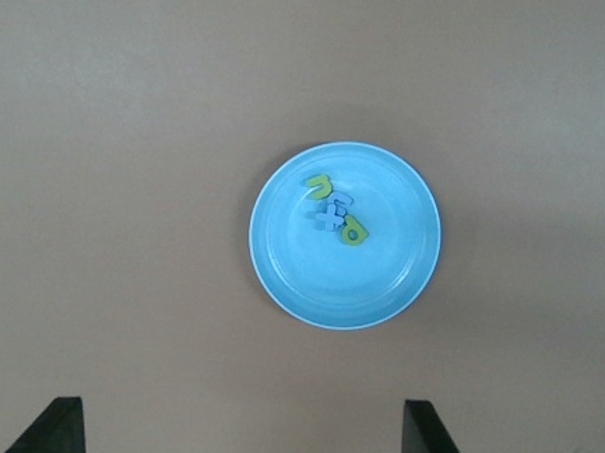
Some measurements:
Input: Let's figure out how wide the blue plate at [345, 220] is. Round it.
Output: 20 cm
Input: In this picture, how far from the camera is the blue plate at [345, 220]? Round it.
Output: 58 cm
